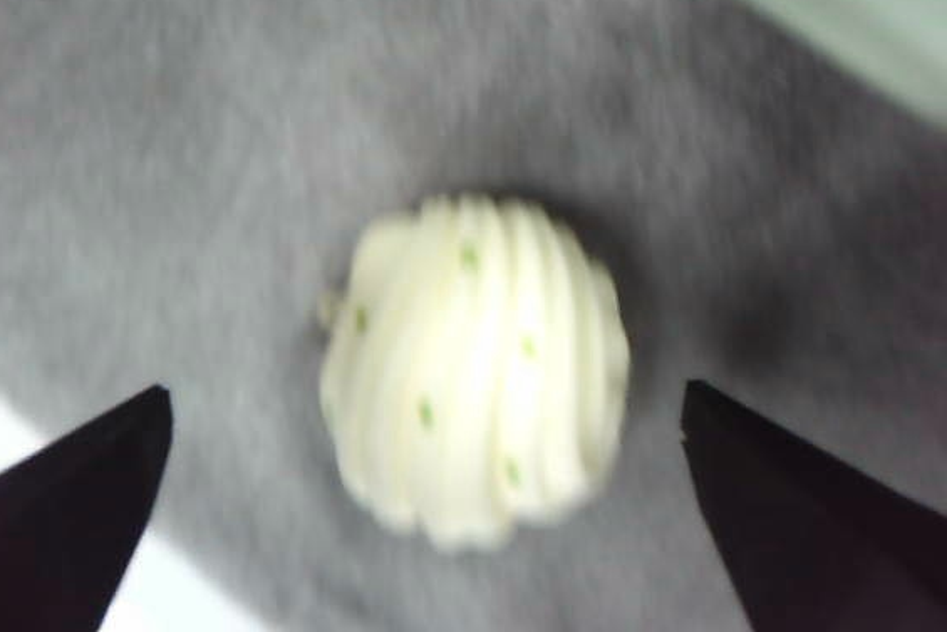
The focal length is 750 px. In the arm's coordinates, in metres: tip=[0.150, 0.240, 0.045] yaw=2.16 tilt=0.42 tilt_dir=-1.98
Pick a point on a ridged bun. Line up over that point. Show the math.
Ridged bun: at (475, 367)
Spot straight below the gripper: (430, 408)
Gap right in the image ~ 0.009 m
Gap up in the image ~ 0.010 m
Image right, in the arm's axes = (cos(yaw), sin(yaw)) = (cos(2.16), sin(2.16)) = (-0.556, 0.831)
Image up, in the arm's axes = (-sin(yaw), cos(yaw)) = (-0.831, -0.556)
Move = gap right * image right + gap up * image up = 0.009 * (-0.556, 0.831) + 0.010 * (-0.831, -0.556) = (-0.013, 0.002) m
Goal = tip + move = (0.150, 0.240) + (-0.013, 0.002) = (0.137, 0.242) m
Length of the move = sqrt((-0.013)**2 + 0.002**2) = 0.013 m
Lined up already (within 0.02 m)? 0.013 < 0.02, so yes
